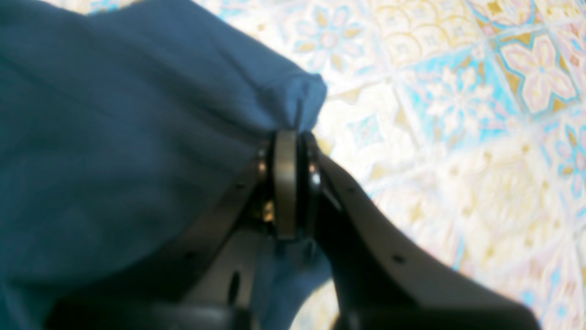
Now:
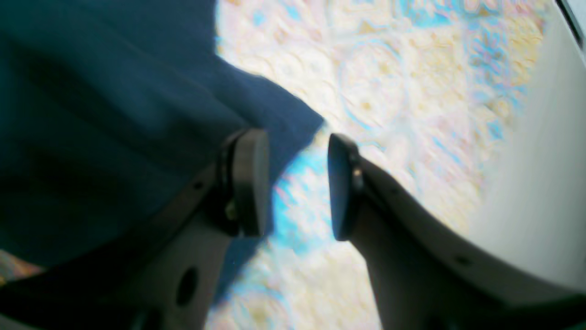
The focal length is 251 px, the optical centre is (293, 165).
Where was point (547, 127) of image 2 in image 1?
out of view
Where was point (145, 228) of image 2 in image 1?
on the gripper
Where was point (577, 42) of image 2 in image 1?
out of view
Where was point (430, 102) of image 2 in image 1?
[500, 240]
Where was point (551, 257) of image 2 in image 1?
out of view
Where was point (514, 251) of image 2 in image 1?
out of view
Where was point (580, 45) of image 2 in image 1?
out of view
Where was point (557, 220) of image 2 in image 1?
out of view
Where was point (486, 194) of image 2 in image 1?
out of view
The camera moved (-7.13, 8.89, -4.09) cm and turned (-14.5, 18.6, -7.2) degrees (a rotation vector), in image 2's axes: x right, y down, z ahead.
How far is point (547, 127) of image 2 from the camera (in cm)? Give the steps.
Match in image 1: out of view, so can't triangulate
Depth ≈ 37.7 cm
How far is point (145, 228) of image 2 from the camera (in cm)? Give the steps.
Match in image 1: it moves with the camera, so can't triangulate
Depth ≈ 6.6 cm
